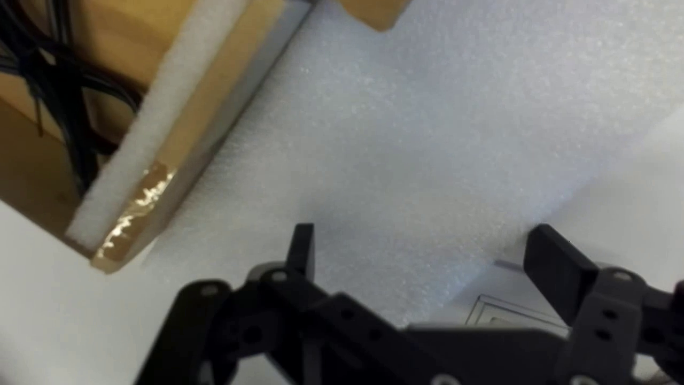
[INFO] front-most of the surface at column 311, row 364, the surface at column 169, row 27: surface at column 311, row 364
[INFO] sensor-to-surface at column 245, row 183 distance (millimetres): 174
[INFO] d(the surface at column 457, row 254, the surface at column 668, row 52) (millimetres): 102
[INFO] real distance the surface at column 467, row 315 to the surface at column 169, row 27 (millimetres): 173
